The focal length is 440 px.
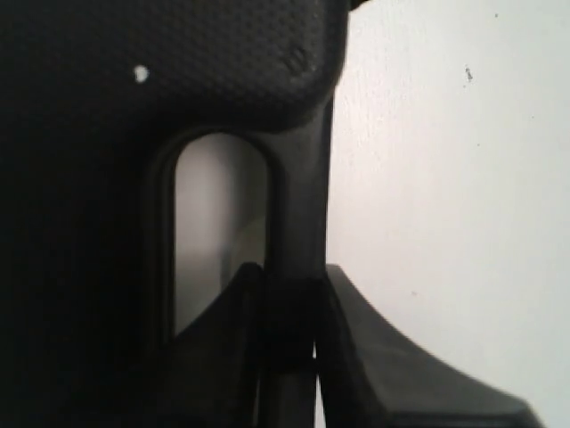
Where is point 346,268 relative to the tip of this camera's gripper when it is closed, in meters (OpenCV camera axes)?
(0.020, -0.009, 0.031)

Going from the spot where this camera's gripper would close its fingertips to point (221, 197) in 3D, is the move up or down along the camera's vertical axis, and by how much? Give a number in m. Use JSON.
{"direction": "up", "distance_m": 0.033}

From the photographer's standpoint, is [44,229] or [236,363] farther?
[44,229]

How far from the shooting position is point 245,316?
0.286 ft

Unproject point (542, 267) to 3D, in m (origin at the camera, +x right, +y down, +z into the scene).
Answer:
(0.094, 0.026, 0.162)

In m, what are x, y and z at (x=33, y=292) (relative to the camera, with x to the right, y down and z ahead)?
(-0.054, 0.021, 0.096)

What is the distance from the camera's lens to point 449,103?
0.476ft

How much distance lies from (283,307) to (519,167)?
107 mm

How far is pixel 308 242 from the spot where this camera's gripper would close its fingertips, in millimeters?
28

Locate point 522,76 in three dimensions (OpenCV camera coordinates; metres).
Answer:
(0.079, -0.040, 0.147)

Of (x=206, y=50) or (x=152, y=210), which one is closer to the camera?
(x=206, y=50)

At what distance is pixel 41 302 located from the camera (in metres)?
0.10

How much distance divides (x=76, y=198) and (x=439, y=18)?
11.8 cm

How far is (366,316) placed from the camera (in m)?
0.09

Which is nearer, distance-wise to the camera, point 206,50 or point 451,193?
point 206,50

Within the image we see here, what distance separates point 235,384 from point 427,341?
118 millimetres

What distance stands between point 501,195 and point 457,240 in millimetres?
22

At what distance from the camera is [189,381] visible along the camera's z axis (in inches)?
2.42

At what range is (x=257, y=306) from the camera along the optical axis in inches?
3.74

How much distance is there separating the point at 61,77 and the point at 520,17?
13.7cm

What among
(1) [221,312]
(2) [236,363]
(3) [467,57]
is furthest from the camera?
(3) [467,57]

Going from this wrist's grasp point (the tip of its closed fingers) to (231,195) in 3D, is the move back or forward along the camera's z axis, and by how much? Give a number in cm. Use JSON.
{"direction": "forward", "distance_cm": 1.9}

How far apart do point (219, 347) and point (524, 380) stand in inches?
5.81

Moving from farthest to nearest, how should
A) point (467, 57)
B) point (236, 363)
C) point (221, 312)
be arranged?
point (467, 57), point (221, 312), point (236, 363)

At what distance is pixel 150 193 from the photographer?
0.11 m

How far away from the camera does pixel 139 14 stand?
0.09 m

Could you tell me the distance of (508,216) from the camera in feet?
0.51
